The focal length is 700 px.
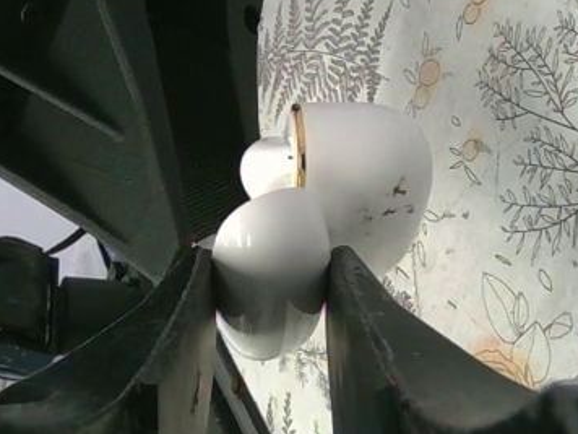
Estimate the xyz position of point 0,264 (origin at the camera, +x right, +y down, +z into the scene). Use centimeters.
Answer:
(-21.0, 3.4, 50.8)

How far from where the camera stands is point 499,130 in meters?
0.239

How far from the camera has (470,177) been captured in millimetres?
249

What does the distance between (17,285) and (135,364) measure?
46.1 centimetres

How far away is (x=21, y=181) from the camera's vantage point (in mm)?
176

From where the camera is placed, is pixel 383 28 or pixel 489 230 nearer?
pixel 489 230

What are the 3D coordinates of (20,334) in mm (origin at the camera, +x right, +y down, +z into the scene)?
(-192, 83, 502)

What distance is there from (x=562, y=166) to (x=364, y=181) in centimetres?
9.9

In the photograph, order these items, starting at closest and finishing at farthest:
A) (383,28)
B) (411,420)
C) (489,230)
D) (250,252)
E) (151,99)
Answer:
(411,420), (250,252), (151,99), (489,230), (383,28)

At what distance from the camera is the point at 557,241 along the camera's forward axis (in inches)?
8.33

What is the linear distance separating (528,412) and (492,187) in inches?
8.23

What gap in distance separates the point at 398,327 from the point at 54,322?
47.8cm

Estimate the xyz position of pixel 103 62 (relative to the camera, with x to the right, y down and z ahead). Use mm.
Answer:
(-46, -38, 171)

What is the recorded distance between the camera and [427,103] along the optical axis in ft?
0.903

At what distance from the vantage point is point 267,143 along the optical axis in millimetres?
145

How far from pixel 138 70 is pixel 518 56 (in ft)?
0.440

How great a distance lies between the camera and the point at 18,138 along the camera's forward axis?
185mm

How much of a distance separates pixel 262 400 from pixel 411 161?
25.7 cm

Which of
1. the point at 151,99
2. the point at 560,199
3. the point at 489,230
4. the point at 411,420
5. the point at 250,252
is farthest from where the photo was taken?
the point at 489,230

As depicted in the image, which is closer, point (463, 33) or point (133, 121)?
point (133, 121)

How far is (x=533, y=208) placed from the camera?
0.222 m

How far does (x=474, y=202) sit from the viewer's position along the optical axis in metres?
0.246

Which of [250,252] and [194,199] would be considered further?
[194,199]
